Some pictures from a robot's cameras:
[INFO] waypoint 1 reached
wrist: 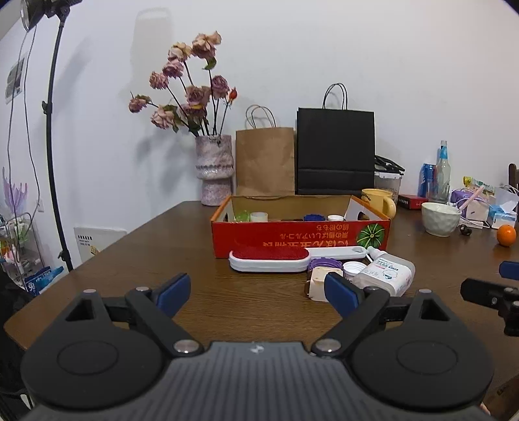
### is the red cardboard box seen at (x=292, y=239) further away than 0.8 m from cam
no

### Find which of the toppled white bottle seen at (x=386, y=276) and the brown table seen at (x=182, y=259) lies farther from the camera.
brown table

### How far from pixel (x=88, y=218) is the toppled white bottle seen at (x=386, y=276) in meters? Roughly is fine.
1.33

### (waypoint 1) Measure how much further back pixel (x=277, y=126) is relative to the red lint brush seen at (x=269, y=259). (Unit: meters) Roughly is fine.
0.41

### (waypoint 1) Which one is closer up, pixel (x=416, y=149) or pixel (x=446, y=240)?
pixel (x=446, y=240)

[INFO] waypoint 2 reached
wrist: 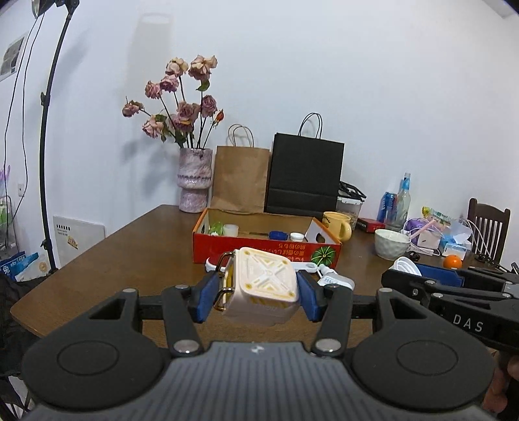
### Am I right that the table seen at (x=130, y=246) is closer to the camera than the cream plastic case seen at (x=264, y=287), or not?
no

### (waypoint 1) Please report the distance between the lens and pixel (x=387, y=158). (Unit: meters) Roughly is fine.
0.80

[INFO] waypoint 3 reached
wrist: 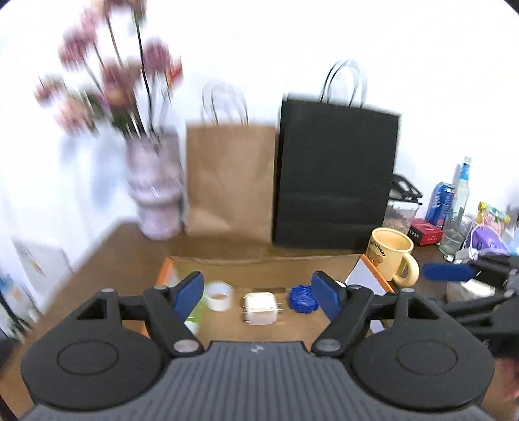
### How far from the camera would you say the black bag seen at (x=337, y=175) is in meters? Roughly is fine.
0.48

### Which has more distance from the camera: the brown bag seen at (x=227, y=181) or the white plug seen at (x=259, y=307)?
brown bag

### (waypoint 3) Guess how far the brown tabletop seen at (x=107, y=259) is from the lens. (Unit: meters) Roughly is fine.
0.45

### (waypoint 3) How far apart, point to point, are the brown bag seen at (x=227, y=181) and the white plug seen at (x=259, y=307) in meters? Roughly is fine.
0.30

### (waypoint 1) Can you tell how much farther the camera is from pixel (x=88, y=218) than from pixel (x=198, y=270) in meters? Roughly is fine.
0.67

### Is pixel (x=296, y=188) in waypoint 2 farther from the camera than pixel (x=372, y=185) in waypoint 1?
yes

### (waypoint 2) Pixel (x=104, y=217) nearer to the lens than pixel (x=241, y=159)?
no

